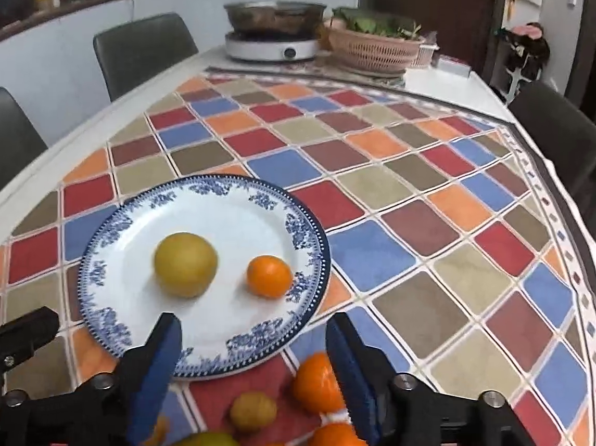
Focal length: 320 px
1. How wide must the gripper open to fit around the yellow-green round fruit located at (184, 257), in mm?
~47 mm
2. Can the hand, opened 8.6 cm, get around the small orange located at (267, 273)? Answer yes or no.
Yes
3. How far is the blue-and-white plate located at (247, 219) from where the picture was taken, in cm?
~30.8 cm
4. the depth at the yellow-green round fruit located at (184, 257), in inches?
~8.7 in
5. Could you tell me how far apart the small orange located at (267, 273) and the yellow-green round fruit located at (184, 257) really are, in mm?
~61 mm
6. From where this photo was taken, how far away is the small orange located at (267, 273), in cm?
~23.2 cm
